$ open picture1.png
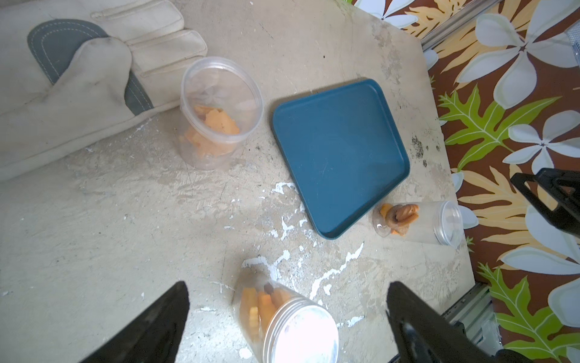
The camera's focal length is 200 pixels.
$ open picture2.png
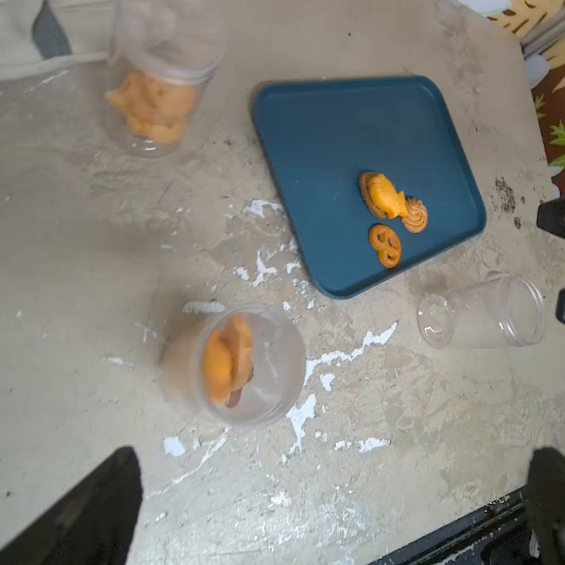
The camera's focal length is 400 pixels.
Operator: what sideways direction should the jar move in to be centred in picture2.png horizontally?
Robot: Right
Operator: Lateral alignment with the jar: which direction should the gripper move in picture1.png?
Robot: Right
